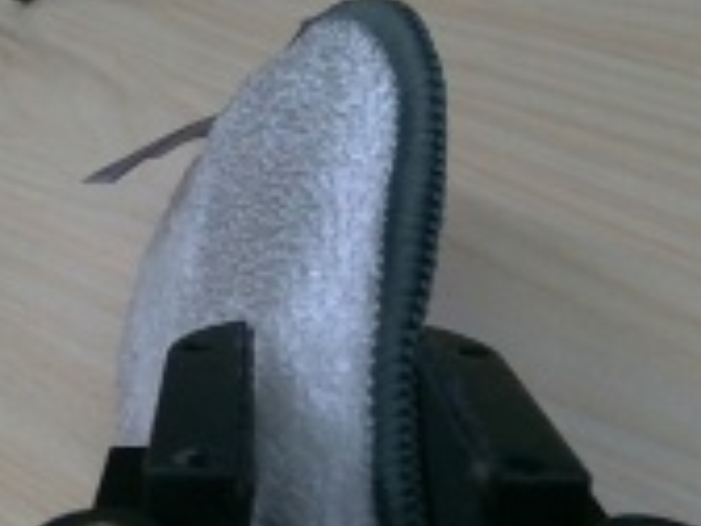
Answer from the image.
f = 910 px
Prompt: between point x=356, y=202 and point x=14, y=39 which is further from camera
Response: Point x=14, y=39.

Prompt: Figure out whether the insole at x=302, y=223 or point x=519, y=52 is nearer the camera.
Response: The insole at x=302, y=223.

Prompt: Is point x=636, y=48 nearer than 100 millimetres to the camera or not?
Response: No.

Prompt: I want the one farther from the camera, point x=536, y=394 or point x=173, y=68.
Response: Point x=173, y=68.

